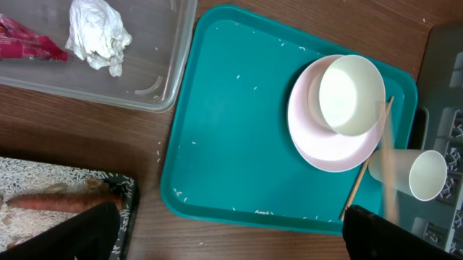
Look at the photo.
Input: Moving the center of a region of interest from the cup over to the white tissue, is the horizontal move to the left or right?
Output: Left.
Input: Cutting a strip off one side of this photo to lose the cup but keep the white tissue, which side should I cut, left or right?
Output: Right.
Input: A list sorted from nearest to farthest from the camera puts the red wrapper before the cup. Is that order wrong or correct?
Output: Correct.
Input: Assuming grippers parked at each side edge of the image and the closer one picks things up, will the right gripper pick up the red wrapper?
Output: No.
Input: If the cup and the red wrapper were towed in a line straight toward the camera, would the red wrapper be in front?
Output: Yes.
